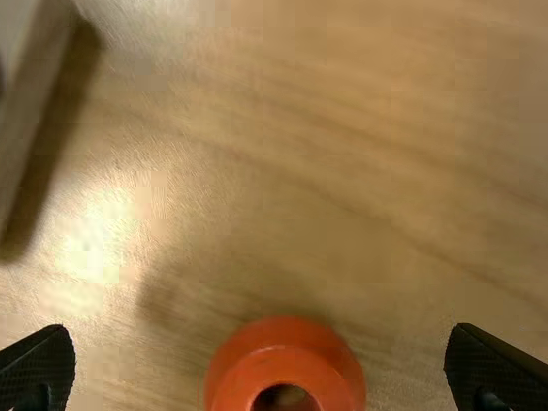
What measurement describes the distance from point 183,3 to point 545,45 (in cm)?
10.1

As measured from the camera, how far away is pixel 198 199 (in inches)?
4.45

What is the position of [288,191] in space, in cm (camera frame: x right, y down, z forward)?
(0.4, -0.4, 11.2)

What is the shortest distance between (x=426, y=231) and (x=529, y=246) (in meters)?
0.03

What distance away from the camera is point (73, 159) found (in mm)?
113

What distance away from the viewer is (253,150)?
0.11 m

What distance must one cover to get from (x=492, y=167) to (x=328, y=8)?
6.4cm

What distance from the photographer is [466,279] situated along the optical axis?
0.11 metres

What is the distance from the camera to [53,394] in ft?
0.28

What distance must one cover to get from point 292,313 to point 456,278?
0.05m

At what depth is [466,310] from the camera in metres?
0.11

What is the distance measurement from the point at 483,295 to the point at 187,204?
90 millimetres

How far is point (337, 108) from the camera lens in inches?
4.35

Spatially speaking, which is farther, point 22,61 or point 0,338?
point 0,338

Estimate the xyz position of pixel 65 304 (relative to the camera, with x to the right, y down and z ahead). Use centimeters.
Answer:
(-6.4, 3.1, 11.6)

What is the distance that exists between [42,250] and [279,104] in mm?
84

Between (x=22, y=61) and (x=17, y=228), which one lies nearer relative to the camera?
(x=22, y=61)

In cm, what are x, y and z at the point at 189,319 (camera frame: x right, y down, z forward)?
(-2.5, 3.4, 11.6)

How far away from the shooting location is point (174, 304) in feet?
0.38

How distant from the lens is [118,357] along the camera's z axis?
0.12 meters
